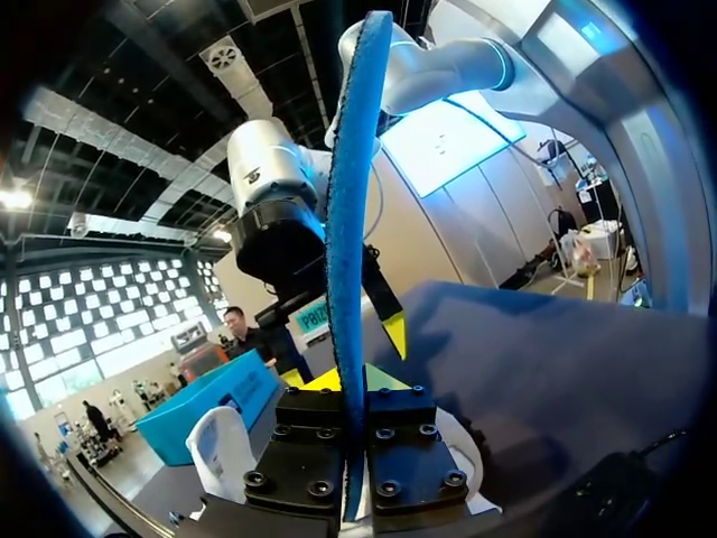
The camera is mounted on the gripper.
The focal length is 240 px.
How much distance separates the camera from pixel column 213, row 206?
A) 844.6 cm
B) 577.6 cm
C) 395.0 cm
B
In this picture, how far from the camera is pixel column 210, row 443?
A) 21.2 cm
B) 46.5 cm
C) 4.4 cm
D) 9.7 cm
D
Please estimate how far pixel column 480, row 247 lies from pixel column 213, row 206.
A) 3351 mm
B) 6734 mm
B
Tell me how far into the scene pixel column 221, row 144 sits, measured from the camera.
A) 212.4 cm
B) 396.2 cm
B
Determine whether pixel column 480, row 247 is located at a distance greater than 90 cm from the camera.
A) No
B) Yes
B
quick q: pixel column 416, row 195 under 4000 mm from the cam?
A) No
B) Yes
B
